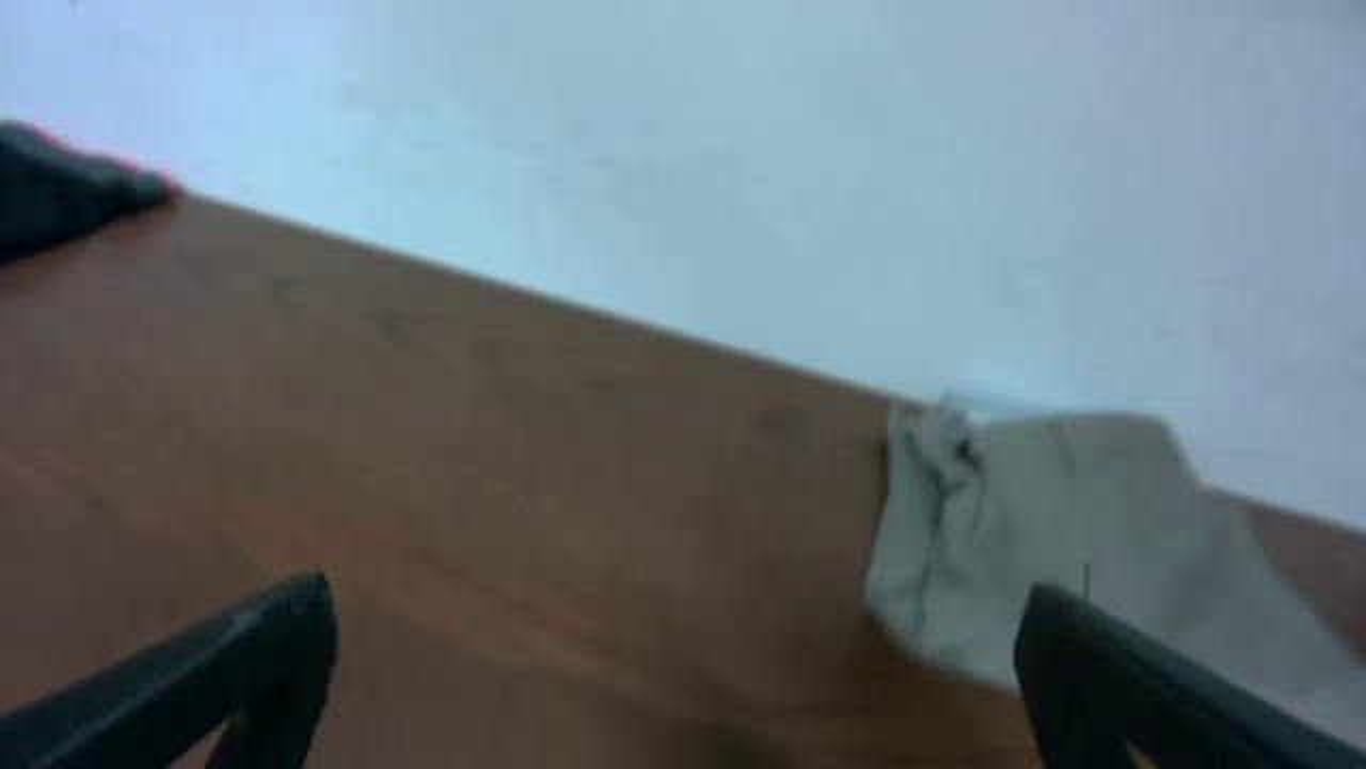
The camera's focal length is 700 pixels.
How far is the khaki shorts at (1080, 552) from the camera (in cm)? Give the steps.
Actual size: about 27.5 cm
Opposite edges: (882, 519), (1294, 589)
Apparent size = sqrt((1294 - 882)^2 + (589 - 519)^2) = 418 px
Depth = focal length * actual size / apparent size = 700 * 27.5 / 418 = 46.1 cm
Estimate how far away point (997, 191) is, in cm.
51.2
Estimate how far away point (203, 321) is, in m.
0.56
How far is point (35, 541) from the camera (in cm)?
38.5
